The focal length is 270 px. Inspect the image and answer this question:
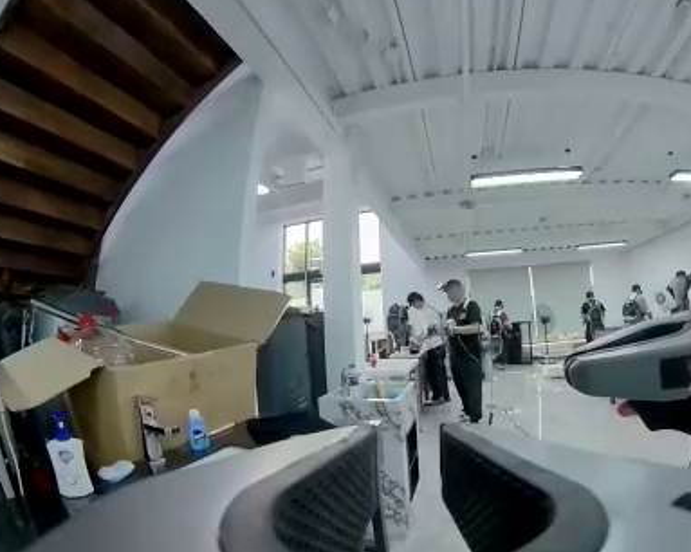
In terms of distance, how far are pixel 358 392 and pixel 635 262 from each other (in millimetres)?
5015

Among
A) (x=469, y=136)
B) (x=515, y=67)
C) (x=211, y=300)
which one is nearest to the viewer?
(x=211, y=300)

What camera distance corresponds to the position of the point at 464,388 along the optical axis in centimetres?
238.3

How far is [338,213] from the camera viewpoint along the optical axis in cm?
213.6

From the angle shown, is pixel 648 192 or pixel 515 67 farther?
pixel 648 192

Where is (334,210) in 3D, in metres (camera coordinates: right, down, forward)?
(-0.092, -0.518, 2.154)

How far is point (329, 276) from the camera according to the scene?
6.818 feet

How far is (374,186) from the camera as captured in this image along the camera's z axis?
303.2 centimetres

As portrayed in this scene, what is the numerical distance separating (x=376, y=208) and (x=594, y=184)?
298.4cm

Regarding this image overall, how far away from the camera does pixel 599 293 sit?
3.224 m

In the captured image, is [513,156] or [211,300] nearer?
[211,300]

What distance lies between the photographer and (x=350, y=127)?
225.9 centimetres

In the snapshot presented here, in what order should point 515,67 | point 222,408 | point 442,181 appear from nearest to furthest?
point 222,408
point 515,67
point 442,181

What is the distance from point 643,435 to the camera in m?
1.263

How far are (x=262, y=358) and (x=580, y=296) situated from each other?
15.132ft

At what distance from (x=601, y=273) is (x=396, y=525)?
472.4 cm

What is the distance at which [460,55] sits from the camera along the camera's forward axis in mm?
1440

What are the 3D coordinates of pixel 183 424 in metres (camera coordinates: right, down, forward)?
(-0.494, 0.419, 0.708)

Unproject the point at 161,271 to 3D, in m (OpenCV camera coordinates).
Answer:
(-1.140, -0.040, 1.605)

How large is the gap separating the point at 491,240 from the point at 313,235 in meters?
2.876

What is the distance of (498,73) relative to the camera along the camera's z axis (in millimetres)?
1481

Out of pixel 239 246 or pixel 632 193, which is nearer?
pixel 239 246

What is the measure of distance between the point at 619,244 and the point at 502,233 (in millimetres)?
2115
